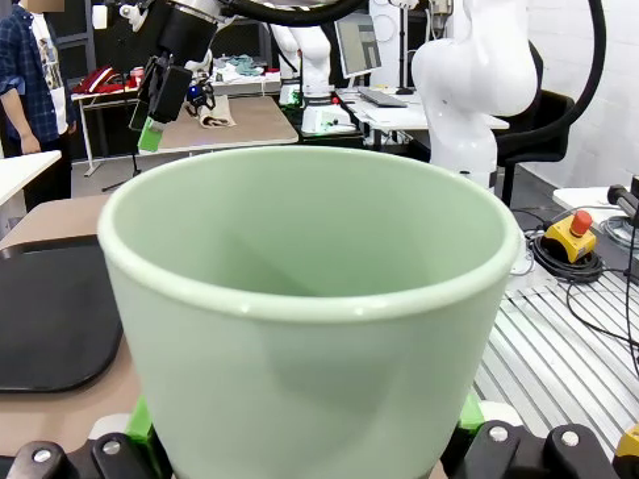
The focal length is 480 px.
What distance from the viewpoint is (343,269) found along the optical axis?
0.457 ft

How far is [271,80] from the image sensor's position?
336.9 centimetres

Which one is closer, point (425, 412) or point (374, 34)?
point (425, 412)

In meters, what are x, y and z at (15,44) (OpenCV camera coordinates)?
(-1.366, -0.882, 1.708)

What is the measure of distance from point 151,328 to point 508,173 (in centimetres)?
272.4

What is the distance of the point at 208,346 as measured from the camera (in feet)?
0.22

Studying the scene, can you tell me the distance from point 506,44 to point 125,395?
64.3cm

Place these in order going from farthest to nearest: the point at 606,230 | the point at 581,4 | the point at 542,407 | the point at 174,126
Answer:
the point at 581,4 > the point at 174,126 > the point at 606,230 > the point at 542,407

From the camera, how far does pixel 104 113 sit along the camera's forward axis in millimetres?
4309

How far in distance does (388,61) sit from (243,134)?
1.74m

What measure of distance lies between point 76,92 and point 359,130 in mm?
3160

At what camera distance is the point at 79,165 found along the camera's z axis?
4644 mm

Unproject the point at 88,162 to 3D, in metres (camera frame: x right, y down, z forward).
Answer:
(-2.406, -0.803, 4.532)

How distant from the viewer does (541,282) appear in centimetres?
78.6

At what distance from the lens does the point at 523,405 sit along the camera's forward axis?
0.53 meters

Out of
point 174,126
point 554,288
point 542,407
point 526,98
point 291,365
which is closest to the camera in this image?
point 291,365

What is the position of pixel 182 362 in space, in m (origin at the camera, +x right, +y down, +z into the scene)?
(-0.021, 0.019, 0.071)

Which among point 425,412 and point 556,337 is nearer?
point 425,412

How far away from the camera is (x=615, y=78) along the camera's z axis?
2378mm

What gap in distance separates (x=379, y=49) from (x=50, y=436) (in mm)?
3122

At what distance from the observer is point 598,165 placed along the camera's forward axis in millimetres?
2702

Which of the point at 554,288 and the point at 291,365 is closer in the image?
the point at 291,365

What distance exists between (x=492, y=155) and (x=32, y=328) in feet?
2.28
